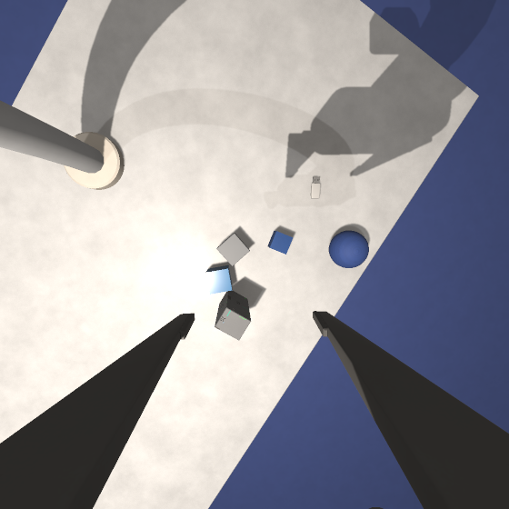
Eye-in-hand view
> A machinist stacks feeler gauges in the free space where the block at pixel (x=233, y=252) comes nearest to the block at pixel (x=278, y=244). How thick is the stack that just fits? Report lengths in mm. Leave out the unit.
35
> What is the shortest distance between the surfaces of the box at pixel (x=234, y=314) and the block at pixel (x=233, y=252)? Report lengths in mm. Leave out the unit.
48
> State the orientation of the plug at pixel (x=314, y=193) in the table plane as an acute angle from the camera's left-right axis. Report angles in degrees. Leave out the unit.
88
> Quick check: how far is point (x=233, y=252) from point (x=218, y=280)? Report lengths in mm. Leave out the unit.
55
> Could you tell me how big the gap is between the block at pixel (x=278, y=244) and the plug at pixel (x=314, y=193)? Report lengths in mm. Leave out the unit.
80
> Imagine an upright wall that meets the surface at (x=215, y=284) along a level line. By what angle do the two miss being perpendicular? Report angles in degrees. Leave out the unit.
0
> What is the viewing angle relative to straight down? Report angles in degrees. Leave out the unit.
8
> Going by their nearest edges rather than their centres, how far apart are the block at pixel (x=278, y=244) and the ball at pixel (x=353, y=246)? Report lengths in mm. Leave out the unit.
68
